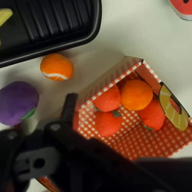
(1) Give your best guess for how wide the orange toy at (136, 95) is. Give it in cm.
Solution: 5.7 cm
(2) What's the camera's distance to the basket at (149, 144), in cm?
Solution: 46.4 cm
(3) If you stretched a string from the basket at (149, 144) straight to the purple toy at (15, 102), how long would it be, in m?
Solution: 0.253 m
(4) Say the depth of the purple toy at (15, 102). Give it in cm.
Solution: 40.6 cm
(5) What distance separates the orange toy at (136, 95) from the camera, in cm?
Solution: 43.0 cm
